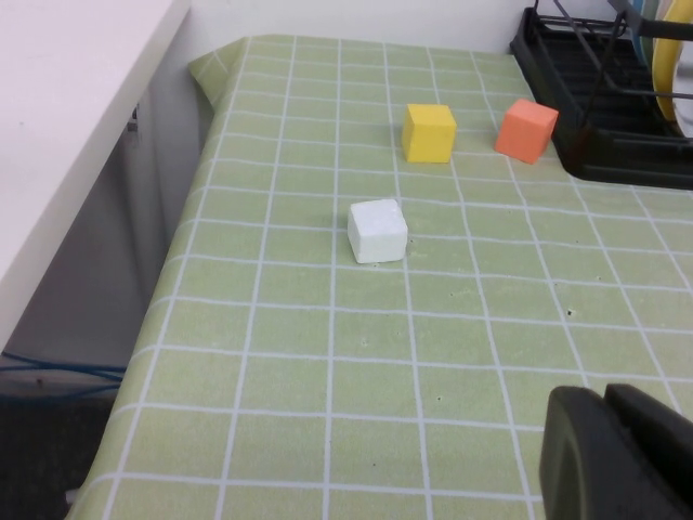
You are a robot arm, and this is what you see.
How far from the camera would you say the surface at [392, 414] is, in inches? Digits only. 14.2
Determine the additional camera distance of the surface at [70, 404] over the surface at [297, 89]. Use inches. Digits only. 28.0
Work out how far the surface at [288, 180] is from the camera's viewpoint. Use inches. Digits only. 21.1
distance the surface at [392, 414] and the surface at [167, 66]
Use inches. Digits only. 24.9
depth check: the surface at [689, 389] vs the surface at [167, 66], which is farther surface at [167, 66]
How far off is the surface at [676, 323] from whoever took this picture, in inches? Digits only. 17.1
